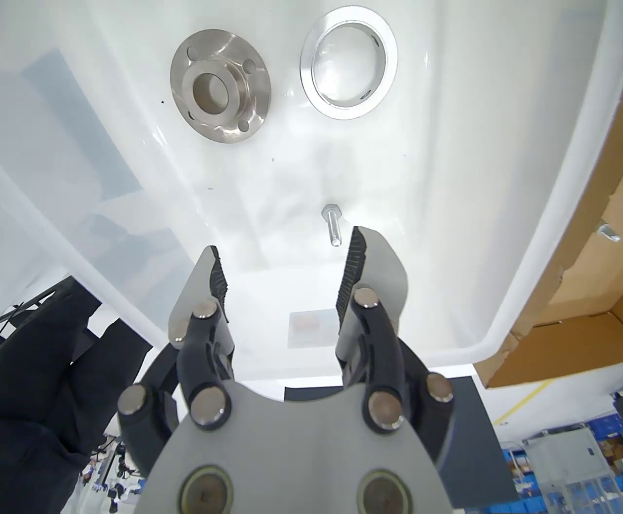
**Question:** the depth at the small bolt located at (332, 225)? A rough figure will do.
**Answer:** 0.17 meters

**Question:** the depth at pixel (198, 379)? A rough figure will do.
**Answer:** 0.06 meters

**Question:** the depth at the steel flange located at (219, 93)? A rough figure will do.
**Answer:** 0.12 meters

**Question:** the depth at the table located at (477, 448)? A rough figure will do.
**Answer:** 0.69 meters

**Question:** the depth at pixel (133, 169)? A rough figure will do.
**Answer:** 0.17 meters

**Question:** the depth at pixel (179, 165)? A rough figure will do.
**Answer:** 0.16 meters

